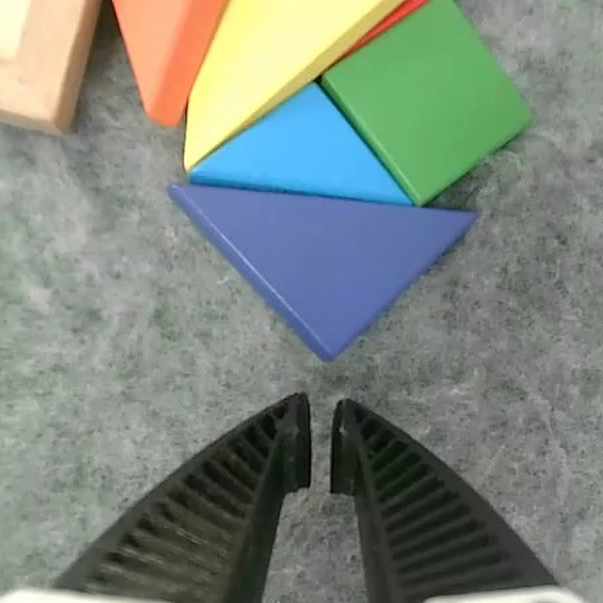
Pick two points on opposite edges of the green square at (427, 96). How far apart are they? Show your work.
Actual size ≈ 3.5 cm
Edges: (382, 35), (477, 162)
Size in pixels = √((477 - 382)² + (162 - 35)²) = 159 px
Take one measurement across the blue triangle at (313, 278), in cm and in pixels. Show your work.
Actual size ≈ 3.0 cm
Edges: (307, 344), (322, 198)
Size in pixels = √((322 - 307)² + (344 - 198)²) = 147 px
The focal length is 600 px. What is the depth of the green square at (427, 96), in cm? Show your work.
Depth = focal length × actual size / size in pixels = 600 × 3.5 / 159 = 13.2 cm
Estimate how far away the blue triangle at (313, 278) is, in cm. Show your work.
Depth = focal length × actual size / size in pixels = 600 × 3.0 / 147 = 12.2 cm
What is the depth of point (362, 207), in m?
0.127
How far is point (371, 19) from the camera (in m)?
0.115
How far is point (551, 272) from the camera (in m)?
0.147
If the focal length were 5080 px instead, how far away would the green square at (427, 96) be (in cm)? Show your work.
Depth = focal length × actual size / size in pixels = 5080 × 3.5 / 159 = 111.8 cm
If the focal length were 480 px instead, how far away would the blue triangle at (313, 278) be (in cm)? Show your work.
Depth = focal length × actual size / size in pixels = 480 × 3.0 / 147 = 9.8 cm
